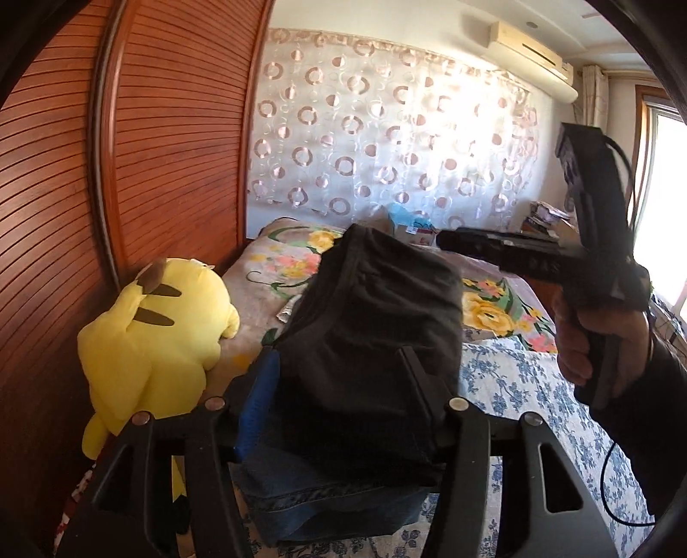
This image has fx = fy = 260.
Is the distance from the camera to the surface at x=292, y=282 smaller than the distance from the camera to the surface at x=188, y=322?
a. No
b. Yes
a
Which lies at the greater depth: the surface at x=340, y=96 or the surface at x=439, y=406?
a. the surface at x=340, y=96
b. the surface at x=439, y=406
a
In the actual world, the surface at x=340, y=96 is how far from the surface at x=448, y=189?
a. 213 centimetres
b. 428 centimetres
c. 862 centimetres
d. 106 centimetres
d
Is distance camera to the surface at x=357, y=130 smaller than 400 centimetres?
a. No
b. Yes
b
is the camera less than 75 centimetres away from the surface at x=448, y=189
a. No
b. Yes
a
